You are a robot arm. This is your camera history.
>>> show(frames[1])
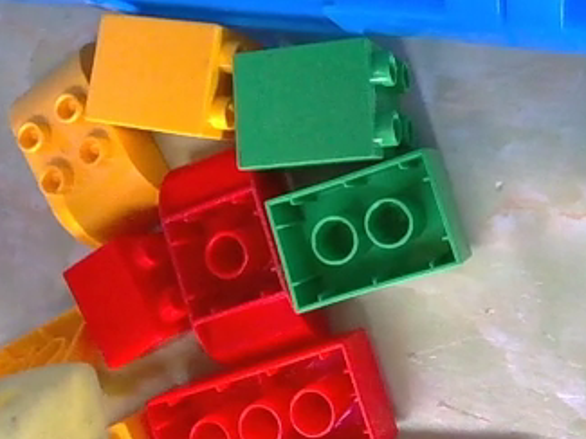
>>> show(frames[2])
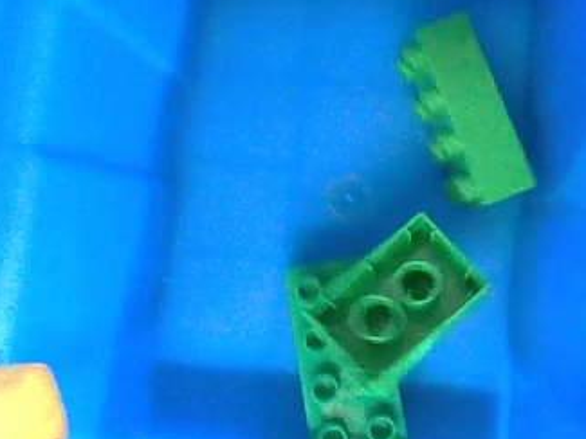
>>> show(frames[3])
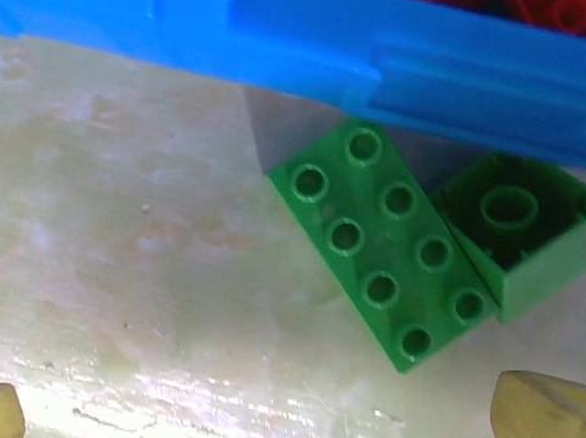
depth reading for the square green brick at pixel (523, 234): 117 millimetres
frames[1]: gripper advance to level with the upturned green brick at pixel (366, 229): 88 millimetres
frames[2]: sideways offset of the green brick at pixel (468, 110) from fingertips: right: 21 millimetres
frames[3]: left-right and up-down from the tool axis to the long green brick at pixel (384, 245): right: 33 millimetres, up: 15 millimetres
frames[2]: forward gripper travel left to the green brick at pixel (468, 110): 144 millimetres
